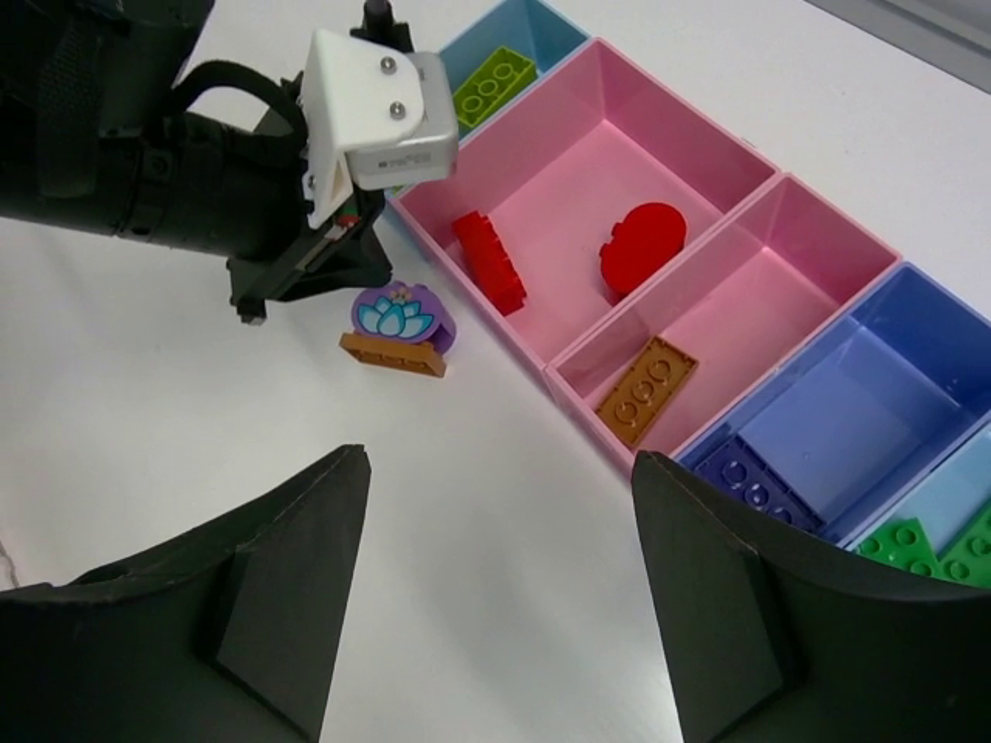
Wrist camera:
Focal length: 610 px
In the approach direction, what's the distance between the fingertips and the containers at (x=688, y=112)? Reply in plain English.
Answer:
In the pointing direction, the distance still to close between the jaws and the containers at (x=688, y=112) is 26.1 cm.
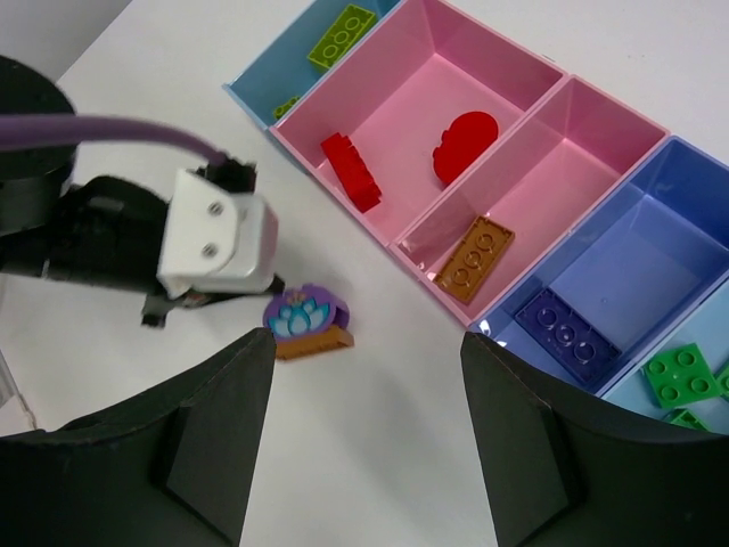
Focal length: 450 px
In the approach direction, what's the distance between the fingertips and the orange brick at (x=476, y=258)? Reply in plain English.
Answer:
In the pointing direction, the distance still to close between the jaws and the orange brick at (x=476, y=258) is 15.2 cm.
